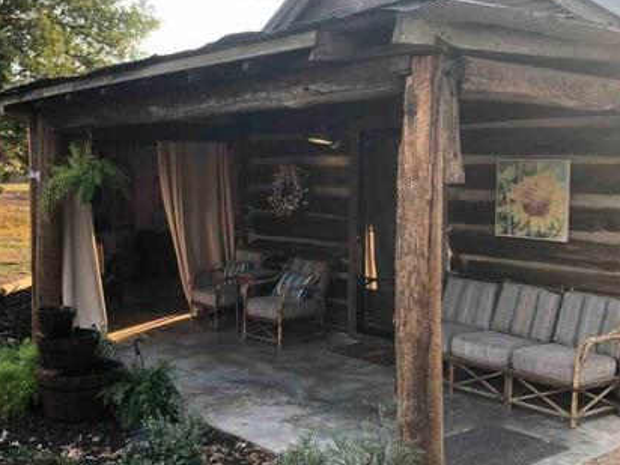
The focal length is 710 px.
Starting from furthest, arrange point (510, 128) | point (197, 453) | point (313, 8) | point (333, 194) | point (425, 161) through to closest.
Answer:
1. point (313, 8)
2. point (333, 194)
3. point (510, 128)
4. point (197, 453)
5. point (425, 161)

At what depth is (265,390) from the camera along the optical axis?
233 inches

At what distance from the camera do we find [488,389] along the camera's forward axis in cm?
588

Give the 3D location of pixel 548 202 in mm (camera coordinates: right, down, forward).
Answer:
(1996, -253, 6035)

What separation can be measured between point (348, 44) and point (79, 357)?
2.97 m

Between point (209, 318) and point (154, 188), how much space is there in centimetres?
389

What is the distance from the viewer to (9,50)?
15.9m

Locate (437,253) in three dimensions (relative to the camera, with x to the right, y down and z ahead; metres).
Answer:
(0.62, 0.10, 3.49)

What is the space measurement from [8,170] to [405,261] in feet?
56.5

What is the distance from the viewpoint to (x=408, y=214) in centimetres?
349

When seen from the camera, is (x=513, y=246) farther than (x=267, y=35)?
Yes

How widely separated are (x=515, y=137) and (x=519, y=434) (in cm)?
257

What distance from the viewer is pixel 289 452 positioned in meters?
3.15

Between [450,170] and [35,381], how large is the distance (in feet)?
11.6

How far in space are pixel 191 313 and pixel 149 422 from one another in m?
4.45

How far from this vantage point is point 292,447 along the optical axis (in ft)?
10.7

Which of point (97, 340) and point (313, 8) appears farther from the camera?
point (313, 8)

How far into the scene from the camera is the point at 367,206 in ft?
24.8

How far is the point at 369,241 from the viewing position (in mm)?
7604

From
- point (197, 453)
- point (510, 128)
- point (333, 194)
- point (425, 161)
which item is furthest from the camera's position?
point (333, 194)

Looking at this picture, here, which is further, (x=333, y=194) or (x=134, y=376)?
(x=333, y=194)

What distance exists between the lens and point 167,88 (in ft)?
18.1

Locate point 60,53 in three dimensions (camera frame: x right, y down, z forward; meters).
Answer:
(-6.08, -4.37, 17.12)
